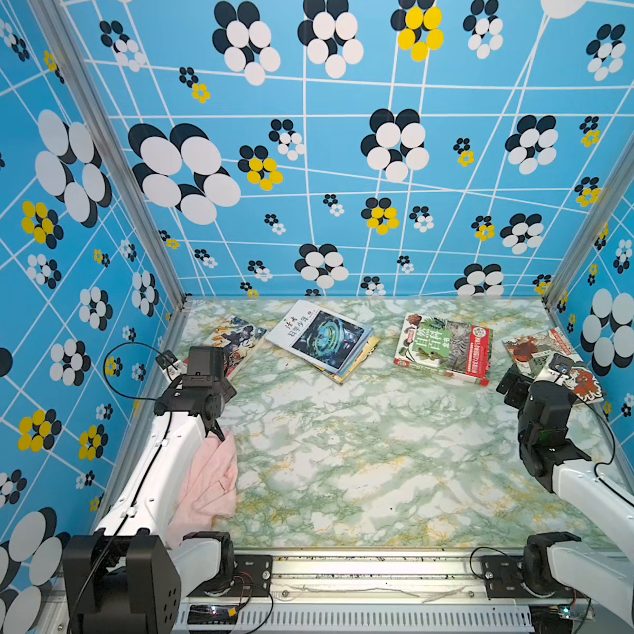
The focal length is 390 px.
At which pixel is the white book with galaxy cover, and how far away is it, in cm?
(331, 341), 110.0 cm
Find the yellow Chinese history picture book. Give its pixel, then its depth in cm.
(339, 378), 102.8 cm
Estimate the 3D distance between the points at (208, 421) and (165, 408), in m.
0.066
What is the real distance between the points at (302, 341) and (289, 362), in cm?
7.1
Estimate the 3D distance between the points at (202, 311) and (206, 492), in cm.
56.1
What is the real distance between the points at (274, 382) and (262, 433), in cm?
14.4
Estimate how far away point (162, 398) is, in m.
0.578
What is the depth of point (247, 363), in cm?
107.0
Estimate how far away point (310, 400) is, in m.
1.001
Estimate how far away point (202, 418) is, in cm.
56.7
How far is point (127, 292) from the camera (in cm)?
100.0
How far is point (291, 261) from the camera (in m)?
1.167
